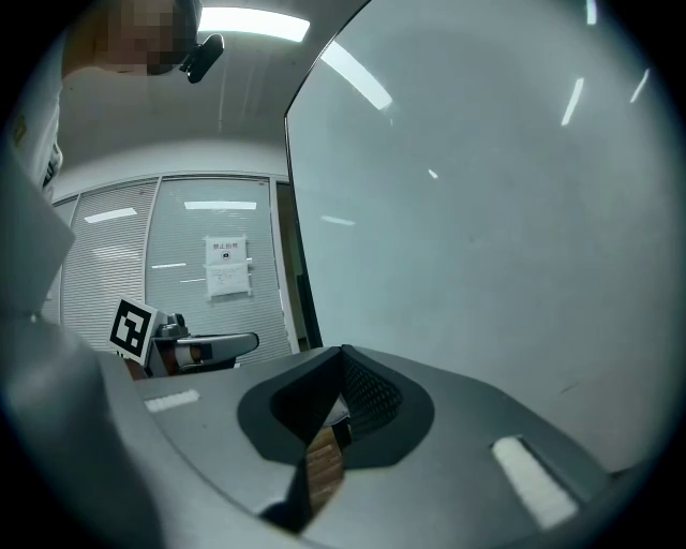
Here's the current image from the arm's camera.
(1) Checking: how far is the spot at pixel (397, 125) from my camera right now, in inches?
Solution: I'd estimate 5.4 in.
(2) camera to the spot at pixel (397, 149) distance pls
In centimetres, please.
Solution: Close to 14.4 cm.
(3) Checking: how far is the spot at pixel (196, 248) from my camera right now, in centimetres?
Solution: It's 98.4 cm away.
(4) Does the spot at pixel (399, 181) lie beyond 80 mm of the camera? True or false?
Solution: true
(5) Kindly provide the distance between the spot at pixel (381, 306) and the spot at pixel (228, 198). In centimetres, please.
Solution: I'd say 160.4 cm.
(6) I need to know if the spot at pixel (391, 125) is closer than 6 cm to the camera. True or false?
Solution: false
